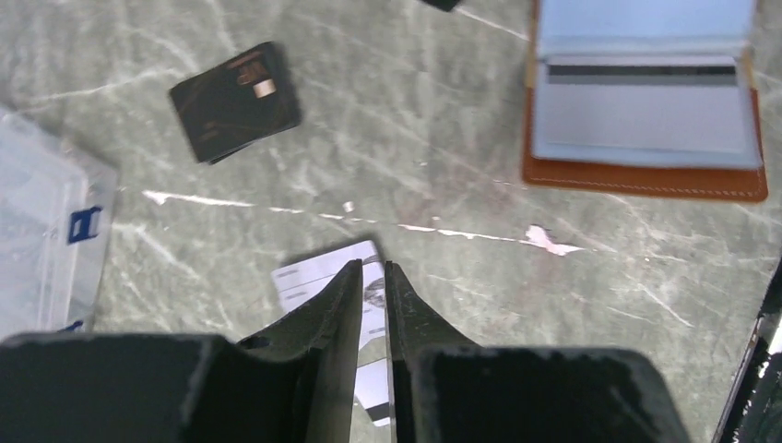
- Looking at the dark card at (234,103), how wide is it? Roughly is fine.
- 5 cm.
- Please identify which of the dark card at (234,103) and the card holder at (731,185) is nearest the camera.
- The card holder.
